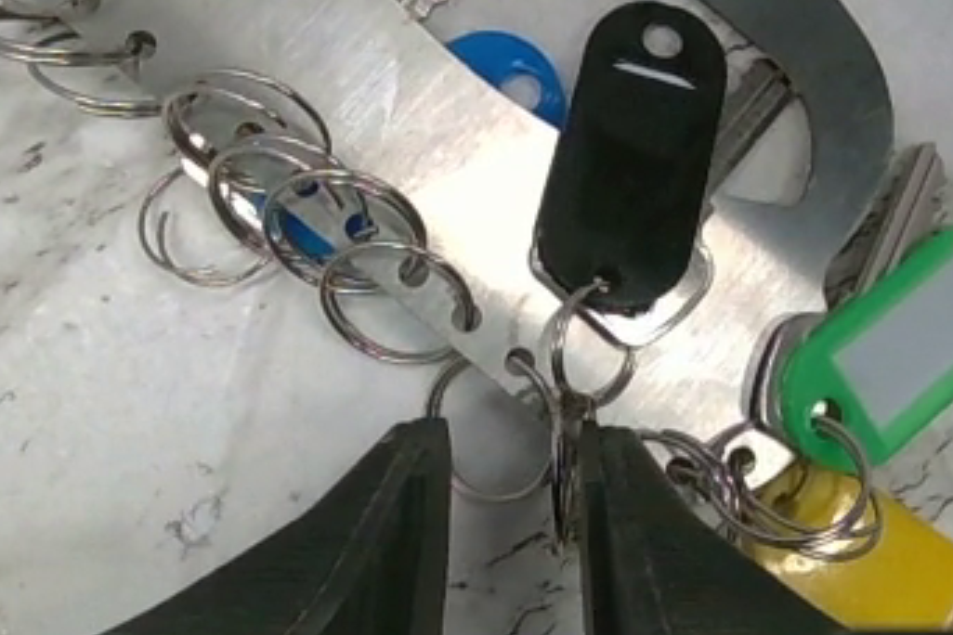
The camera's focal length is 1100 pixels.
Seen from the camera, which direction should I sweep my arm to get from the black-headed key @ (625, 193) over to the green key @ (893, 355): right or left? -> right
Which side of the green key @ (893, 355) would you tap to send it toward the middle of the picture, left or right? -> right
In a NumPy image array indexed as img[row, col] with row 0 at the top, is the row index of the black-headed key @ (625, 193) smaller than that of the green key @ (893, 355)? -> yes
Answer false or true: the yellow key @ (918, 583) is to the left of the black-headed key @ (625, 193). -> false
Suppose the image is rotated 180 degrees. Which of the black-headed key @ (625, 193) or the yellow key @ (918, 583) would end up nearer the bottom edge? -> the black-headed key
